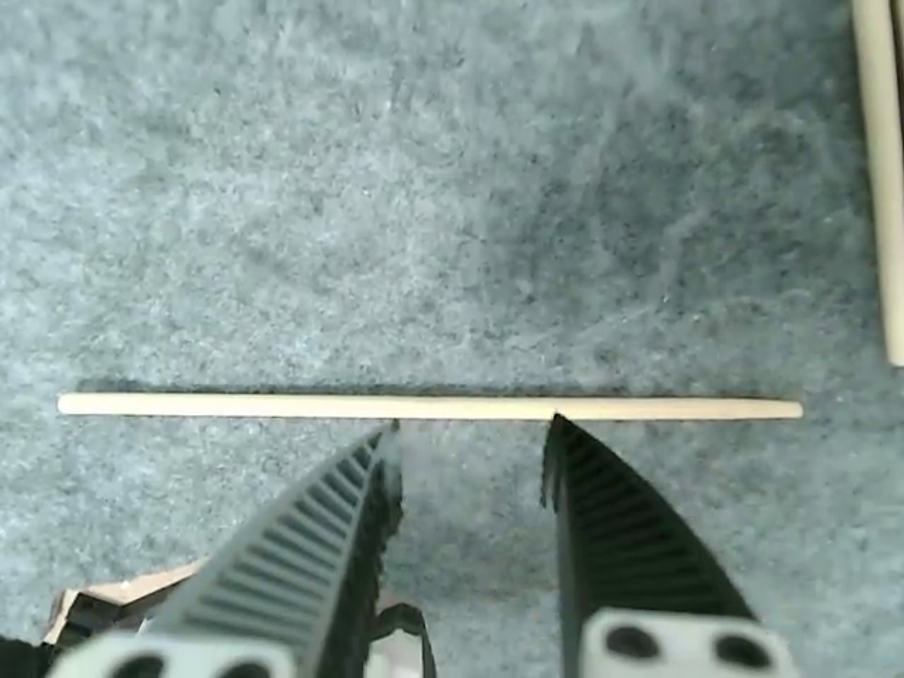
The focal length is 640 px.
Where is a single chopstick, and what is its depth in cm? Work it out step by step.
Position in the image: (425, 406)
Edge pixels: (58, 404), (802, 410)
Apparent span = sqrt((802 - 58)**2 + (410 - 404)**2) = 744 px
Real span ~ 20.0 cm
Distance from the camera = focal length * real span / apparent span = 640 * 20.0 / 744 = 17.2 cm
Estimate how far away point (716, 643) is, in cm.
7.3
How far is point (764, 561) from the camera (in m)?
0.204
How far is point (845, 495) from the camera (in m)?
0.189
